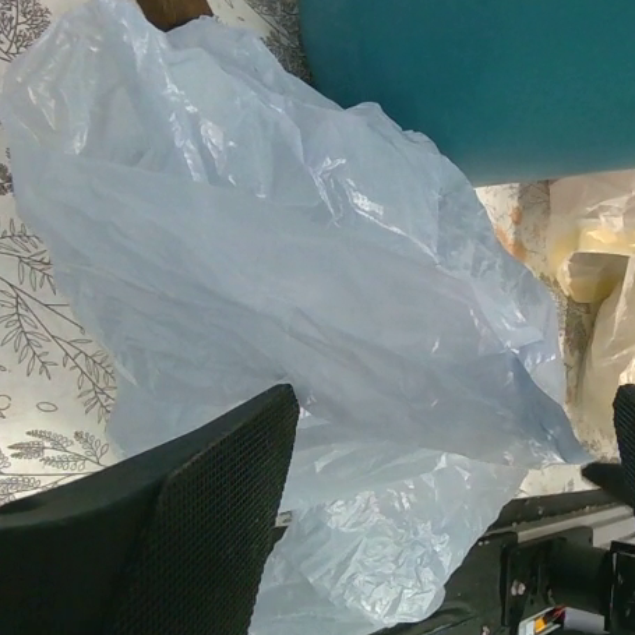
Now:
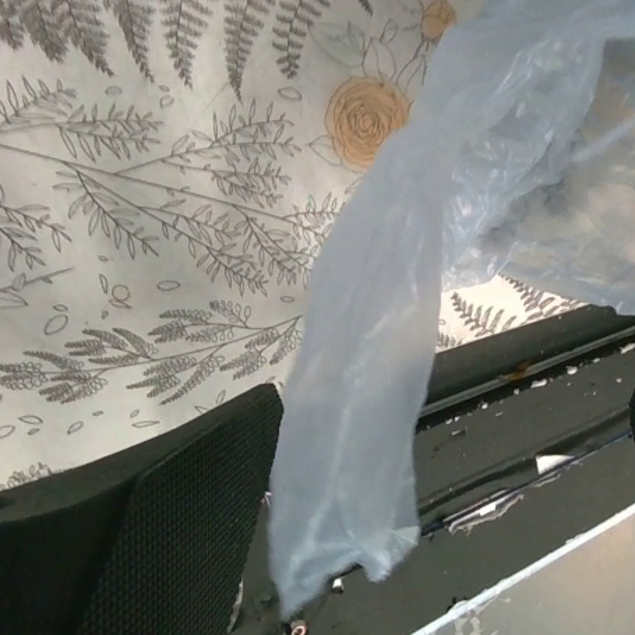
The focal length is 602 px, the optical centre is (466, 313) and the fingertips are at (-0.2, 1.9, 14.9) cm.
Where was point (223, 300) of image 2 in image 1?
[88, 433]
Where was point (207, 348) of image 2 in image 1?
[55, 474]
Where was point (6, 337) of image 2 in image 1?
out of view
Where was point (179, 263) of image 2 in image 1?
[64, 390]
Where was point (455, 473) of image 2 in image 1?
out of view
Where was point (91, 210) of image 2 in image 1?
[12, 326]
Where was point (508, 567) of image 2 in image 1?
out of view
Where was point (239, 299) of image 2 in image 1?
[101, 435]
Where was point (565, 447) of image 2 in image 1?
out of view
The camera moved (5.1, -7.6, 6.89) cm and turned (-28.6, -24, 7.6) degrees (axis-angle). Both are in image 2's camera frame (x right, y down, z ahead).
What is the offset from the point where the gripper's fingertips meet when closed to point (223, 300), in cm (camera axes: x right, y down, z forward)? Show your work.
In image 1: (88, 433)
Lens distortion: small
Without the rotation = (88, 433) rotated by (28.6, 24, -7.6) degrees = (378, 154)
Shift in x = 378 - 223 = 155 px
Pixels from centre = 378 - 466 = -88 px
Depth = (focal length * move right - pixels from centre * move ahead) / shift = (602 * 5.1 - (-88) * 6.89) / 155 = (3070.2 - (-606.32)) / 155 = 3676.52 / 155 = 23.7 cm
Right of the camera = (x - centre x) * depth / focal length = (223 - 466) * 23.7 / 602 = -9.6 cm
Down from the camera = (y - centre y) * depth / focal length = (300 - 313) * 23.7 / 602 = -0.5 cm
From the fingertips = (right, down, depth) - fingertips = (-9.6, -0.5, 23.7) - (-0.2, 1.9, 14.9) = (-9.4, -2.4, 8.8) cm
Between the fingers? no
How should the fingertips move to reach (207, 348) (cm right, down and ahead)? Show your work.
In image 1: (55, 474)
Lens distortion: small
Without the rotation = (55, 474) rotated by (28.6, 24, -7.6) degrees = (364, 192)
Shift in x = 364 - 207 = 157 px
Pixels from centre = 364 - 466 = -102 px
Depth = (focal length * move right - pixels from centre * move ahead) / shift = (602 * 5.1 - (-102) * 6.89) / 157 = (3070.2 - (-702.78)) / 157 = 3772.98 / 157 = 24.0 cm
Right of the camera = (x - centre x) * depth / focal length = (207 - 466) * 24.0 / 602 = -10.3 cm
Down from the camera = (y - centre y) * depth / focal length = (348 - 313) * 24.0 / 602 = 1.4 cm
From the fingertips = (right, down, depth) - fingertips = (-10.3, 1.4, 24.0) - (-0.2, 1.9, 14.9) = (-10.1, -0.5, 9.1) cm
Between the fingers? no
